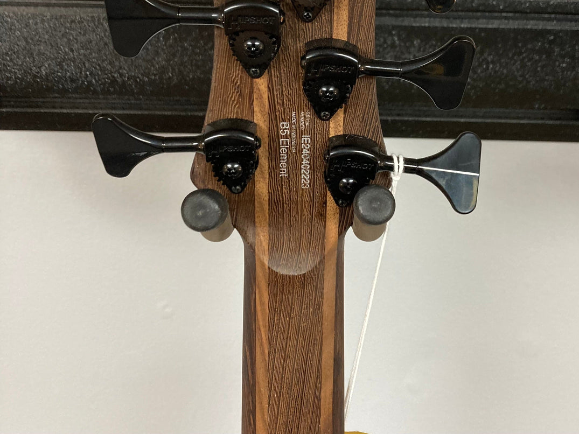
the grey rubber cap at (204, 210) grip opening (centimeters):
2.1
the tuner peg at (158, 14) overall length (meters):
0.078
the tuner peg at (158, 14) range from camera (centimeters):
36.8
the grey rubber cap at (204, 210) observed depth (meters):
0.359
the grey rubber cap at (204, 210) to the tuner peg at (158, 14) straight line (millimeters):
89
